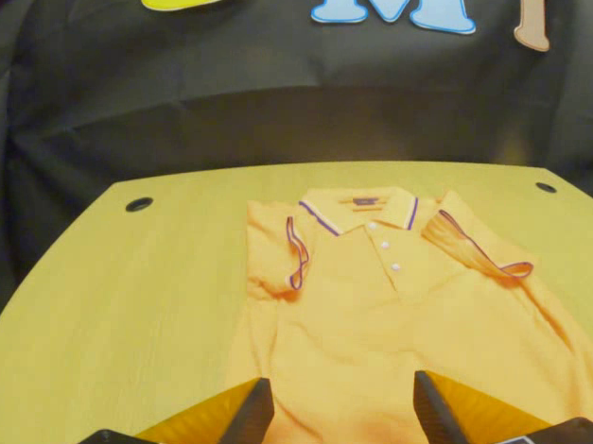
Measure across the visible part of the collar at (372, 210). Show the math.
Real span ~ 16.2 cm
Opposite edges: (309, 212), (416, 209)
Span in the image = sqrt((416 - 309)**2 + (212 - 209)**2) = 107 px
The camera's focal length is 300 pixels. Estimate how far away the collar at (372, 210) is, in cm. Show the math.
Depth = focal length * real span / span in the image = 300 * 16.2 / 107 = 45.4 cm
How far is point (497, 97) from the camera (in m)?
0.599
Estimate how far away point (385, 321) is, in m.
0.272
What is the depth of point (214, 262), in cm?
35.1
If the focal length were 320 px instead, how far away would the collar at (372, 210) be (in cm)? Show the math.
Depth = focal length * real span / span in the image = 320 * 16.2 / 107 = 48.4 cm
